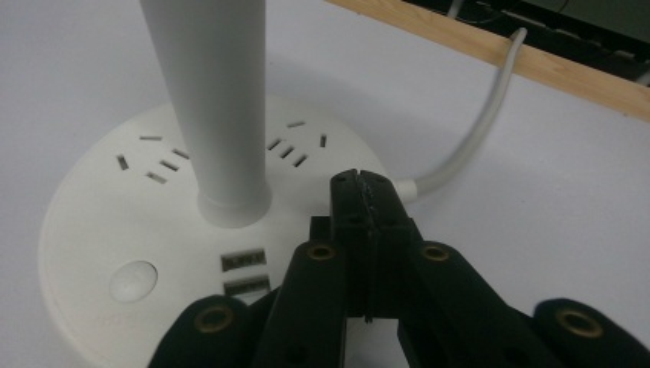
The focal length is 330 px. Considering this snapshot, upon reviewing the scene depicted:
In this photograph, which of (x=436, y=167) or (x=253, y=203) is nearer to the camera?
(x=253, y=203)

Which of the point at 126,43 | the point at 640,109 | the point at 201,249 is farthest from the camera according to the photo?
the point at 640,109

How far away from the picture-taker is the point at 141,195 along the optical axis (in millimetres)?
108

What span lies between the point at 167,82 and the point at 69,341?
0.070 m

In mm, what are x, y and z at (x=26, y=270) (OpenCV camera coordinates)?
(-106, 31, 118)

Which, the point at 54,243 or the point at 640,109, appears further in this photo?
the point at 640,109

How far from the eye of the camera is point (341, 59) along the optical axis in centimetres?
22.2

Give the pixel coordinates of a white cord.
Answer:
(474, 131)

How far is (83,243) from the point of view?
97mm

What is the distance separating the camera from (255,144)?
8.6 cm

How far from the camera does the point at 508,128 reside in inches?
7.85

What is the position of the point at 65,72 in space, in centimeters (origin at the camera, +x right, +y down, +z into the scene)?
(-14.2, -6.2, 18.1)

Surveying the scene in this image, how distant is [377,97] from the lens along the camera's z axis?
20.2cm

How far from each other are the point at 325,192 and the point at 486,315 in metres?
0.071

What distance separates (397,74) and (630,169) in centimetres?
14.7

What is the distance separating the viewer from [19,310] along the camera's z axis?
0.363ft

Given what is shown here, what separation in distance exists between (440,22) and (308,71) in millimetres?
180

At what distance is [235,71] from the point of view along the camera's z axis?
66 mm
